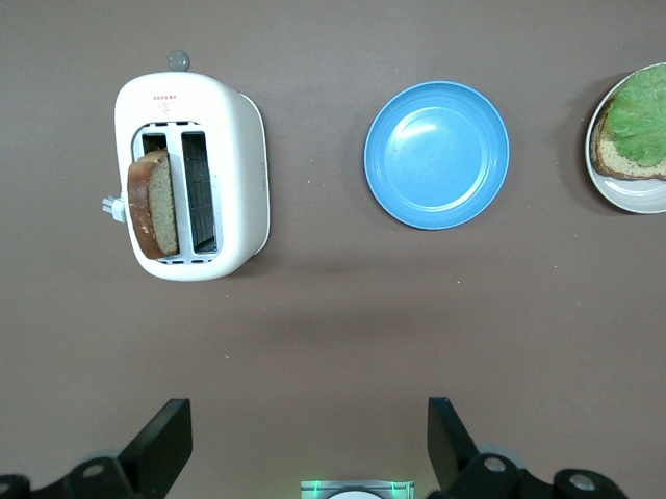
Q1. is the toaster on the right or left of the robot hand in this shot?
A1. left

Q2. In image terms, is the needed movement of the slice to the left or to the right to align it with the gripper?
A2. right

